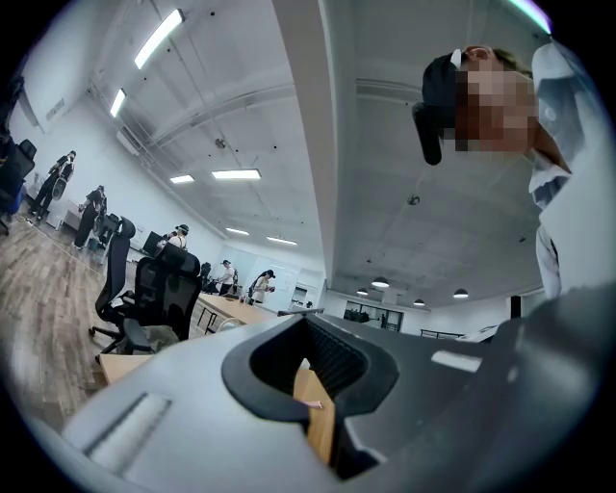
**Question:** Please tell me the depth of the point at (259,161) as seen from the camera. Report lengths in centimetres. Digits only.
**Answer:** 323

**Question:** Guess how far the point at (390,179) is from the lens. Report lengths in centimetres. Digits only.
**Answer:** 249

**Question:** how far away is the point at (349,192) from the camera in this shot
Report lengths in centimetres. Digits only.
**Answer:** 312

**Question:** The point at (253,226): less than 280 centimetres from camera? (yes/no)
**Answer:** no

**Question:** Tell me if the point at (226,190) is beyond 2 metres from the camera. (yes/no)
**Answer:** yes

